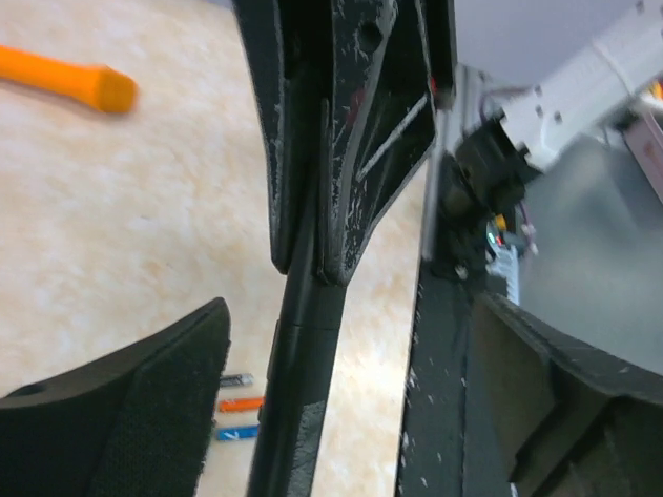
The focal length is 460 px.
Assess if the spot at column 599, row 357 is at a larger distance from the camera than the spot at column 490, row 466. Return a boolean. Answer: False
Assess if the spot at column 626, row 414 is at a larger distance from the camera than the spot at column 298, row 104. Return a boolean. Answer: False
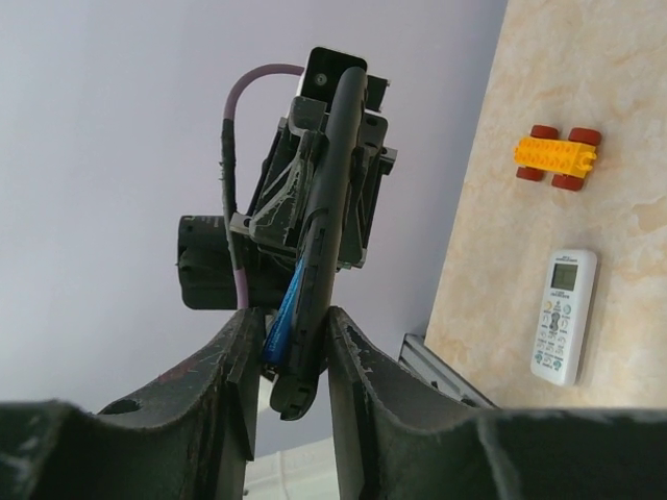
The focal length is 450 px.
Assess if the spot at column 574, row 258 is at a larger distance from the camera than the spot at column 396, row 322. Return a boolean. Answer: False
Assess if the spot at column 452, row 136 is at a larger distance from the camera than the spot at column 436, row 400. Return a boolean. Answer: True
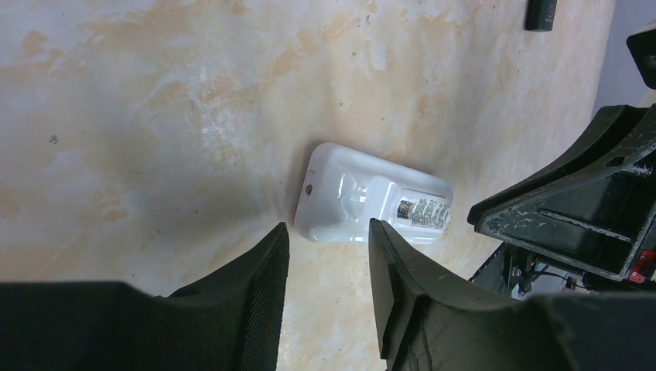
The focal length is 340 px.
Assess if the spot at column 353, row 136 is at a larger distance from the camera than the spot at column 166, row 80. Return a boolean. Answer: True
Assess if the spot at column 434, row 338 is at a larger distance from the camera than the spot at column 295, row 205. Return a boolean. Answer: False
